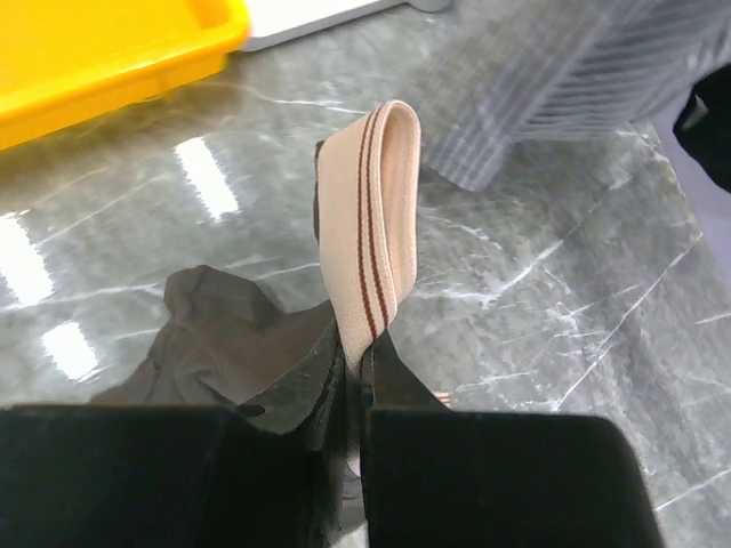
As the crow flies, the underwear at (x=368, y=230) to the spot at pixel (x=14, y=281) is 26.3 cm.
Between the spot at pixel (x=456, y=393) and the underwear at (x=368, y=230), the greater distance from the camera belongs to the spot at pixel (x=456, y=393).
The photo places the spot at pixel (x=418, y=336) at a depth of 34.9 cm.
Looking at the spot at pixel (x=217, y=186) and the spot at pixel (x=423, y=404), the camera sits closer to the spot at pixel (x=423, y=404).
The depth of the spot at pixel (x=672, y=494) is 41.5 cm.
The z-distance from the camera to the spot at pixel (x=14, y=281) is 26.9 cm.
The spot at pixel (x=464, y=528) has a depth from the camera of 2.9 cm.
